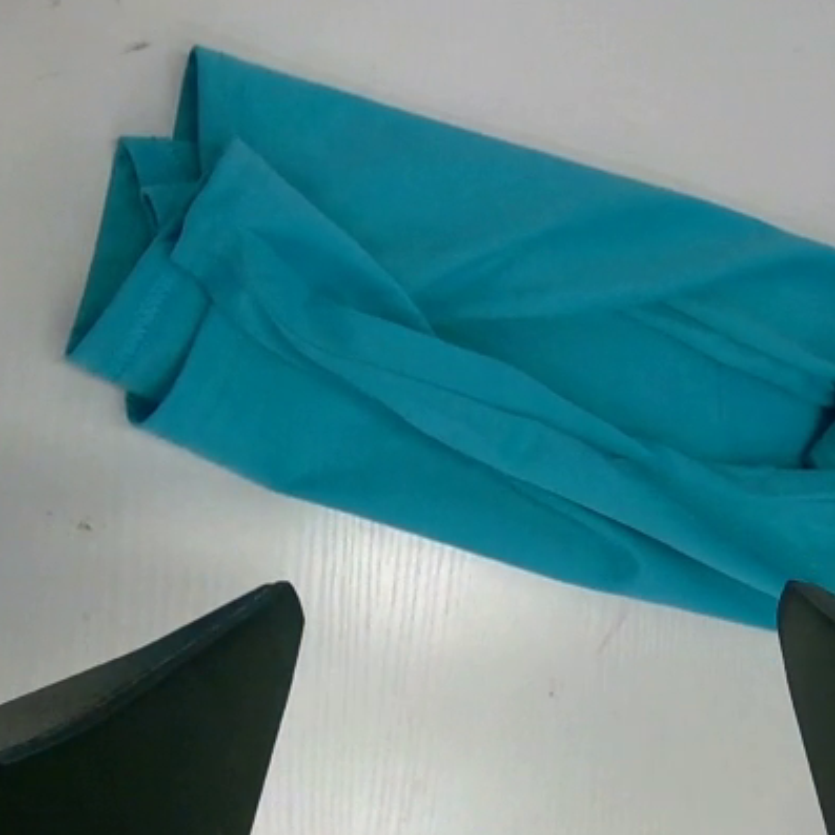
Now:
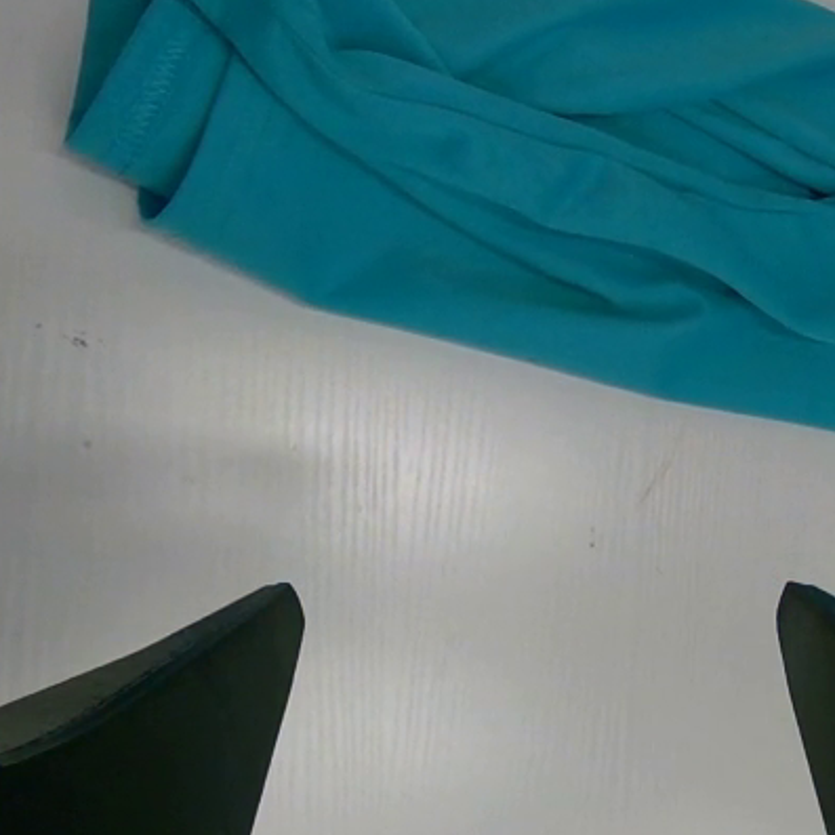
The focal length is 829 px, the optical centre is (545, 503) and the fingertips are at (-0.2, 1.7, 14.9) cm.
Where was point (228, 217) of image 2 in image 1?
[206, 421]
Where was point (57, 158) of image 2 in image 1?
[59, 367]
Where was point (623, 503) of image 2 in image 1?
[580, 656]
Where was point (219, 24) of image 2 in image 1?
[200, 278]
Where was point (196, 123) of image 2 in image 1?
[181, 347]
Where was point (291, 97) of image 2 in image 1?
[261, 338]
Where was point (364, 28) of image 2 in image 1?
[333, 276]
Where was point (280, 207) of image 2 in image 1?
[254, 412]
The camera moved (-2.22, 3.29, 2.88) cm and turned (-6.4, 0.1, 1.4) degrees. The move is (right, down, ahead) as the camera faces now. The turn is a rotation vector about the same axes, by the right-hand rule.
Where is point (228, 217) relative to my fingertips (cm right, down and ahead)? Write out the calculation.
In image 1: (206, 421)
Lens distortion: small
With the camera's turn undone = (206, 421) rotated by (6.4, -0.1, -1.4) degrees = (195, 335)
Shift in y = 335 - 217 = 118 px
Pixels from centre = 335 - 503 = -168 px
Depth = (focal length · move down - pixels from centre · move ahead) / shift = (829 · 3.29 - (-168) · 2.88) / 118 = (2727.41 - (-483.84)) / 118 = 3211.25 / 118 = 27.2 cm
Right of the camera ≈ -10.5 cm
Down from the camera ≈ -9.5 cm
Offset = (right, down, depth) - fingertips = (-10.5, -9.5, 27.2) - (-0.2, 1.7, 14.9) = (-10.3, -11.2, 12.3) cm
Between the fingers? no
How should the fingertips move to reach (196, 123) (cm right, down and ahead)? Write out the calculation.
In image 1: (181, 347)
Lens distortion: small
With the camera's turn undone = (181, 347) rotated by (6.4, -0.1, -1.4) degrees = (164, 258)
Shift in y = 258 - 123 = 135 px
Pixels from centre = 258 - 503 = -245 px
Depth = (focal length · move down - pixels from centre · move ahead) / shift = (829 · 3.29 - (-245) · 2.88) / 135 = (2727.41 - (-705.6)) / 135 = 3433.01 / 135 = 25.4 cm
Right of the camera ≈ -10.9 cm
Down from the camera ≈ -11.8 cm
Offset = (right, down, depth) - fingertips = (-10.9, -11.8, 25.4) - (-0.2, 1.7, 14.9) = (-10.7, -13.5, 10.5) cm
Between the fingers? no
